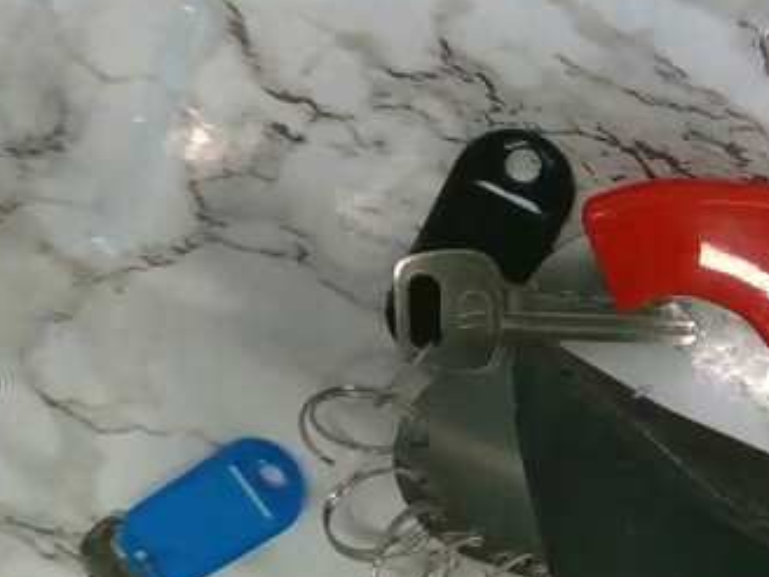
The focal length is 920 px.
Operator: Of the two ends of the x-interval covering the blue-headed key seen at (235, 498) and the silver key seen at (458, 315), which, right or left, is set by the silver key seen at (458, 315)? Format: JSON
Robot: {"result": "right"}
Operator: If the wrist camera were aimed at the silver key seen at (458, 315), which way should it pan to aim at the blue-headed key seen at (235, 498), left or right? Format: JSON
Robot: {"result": "left"}
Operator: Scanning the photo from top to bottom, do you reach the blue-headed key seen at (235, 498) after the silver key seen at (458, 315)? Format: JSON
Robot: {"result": "yes"}
